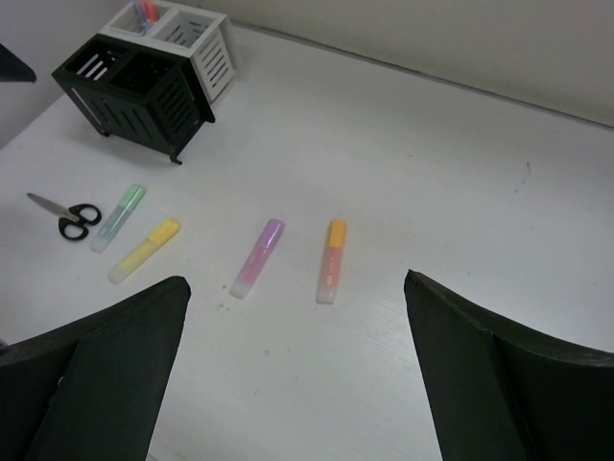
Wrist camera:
Q1. need width of the black organiser at (163, 105)
Use millimetres. Leave out the unit.
A1. 152

Q2. What distance is the white organiser at (209, 43) from the camera at, in millimetres? Leave out the unit.
A2. 591

Q3. How far does the scissors lie from the point of view of this shot, in millimetres? Leave out the unit.
A3. 589

